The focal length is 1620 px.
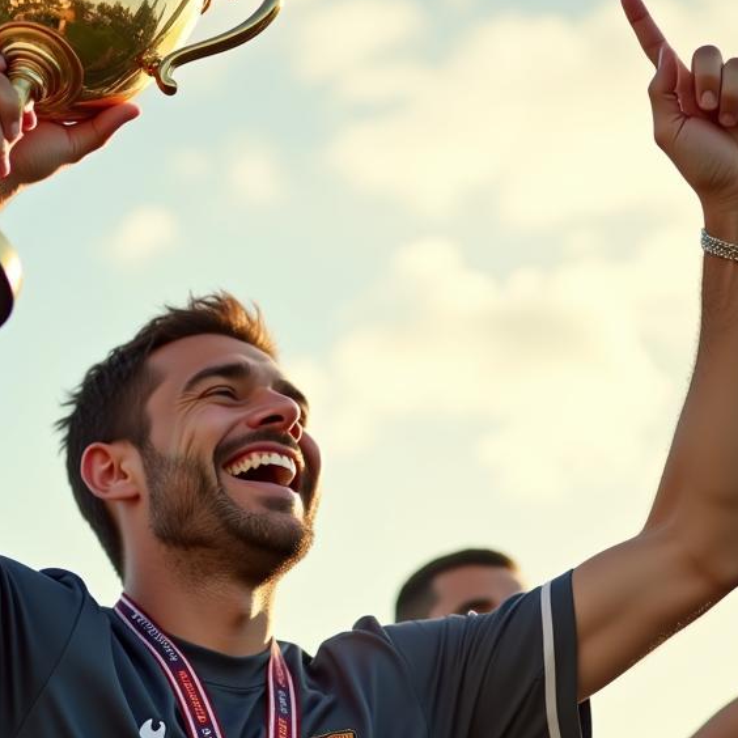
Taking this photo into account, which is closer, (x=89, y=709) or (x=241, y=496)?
(x=89, y=709)

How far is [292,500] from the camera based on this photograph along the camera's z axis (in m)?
3.59

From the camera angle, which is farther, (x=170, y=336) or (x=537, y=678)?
(x=170, y=336)

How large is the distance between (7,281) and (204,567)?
1285mm

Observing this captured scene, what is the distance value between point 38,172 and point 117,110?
0.26m

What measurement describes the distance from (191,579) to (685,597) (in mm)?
1063

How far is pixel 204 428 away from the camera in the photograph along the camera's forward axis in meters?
3.71

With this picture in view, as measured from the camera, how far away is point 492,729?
3362 mm

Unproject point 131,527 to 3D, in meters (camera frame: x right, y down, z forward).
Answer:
(-0.56, 0.37, 3.75)

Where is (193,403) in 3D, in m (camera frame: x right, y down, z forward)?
(-0.42, 0.08, 3.81)

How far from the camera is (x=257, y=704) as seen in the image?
3.33 metres

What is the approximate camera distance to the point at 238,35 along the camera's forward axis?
10.9ft

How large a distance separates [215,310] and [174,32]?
109cm

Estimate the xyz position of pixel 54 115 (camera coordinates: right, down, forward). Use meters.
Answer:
(-0.61, -0.49, 3.12)

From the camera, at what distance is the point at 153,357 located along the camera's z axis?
4020mm

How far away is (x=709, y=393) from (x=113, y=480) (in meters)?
1.43

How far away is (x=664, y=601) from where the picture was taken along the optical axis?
330 centimetres

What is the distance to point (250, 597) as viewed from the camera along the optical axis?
11.7 feet

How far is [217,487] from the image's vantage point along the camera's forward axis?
3599mm

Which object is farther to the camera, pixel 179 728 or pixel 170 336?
pixel 170 336

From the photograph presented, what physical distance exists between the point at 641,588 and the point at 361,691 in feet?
2.05
